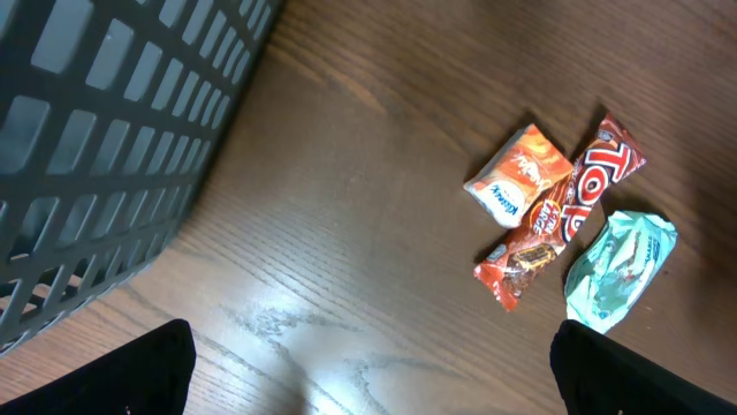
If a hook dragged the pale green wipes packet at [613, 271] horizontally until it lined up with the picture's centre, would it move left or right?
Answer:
left
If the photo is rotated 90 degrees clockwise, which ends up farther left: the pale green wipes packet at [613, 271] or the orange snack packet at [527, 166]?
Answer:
the pale green wipes packet
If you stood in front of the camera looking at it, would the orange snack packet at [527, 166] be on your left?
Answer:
yes
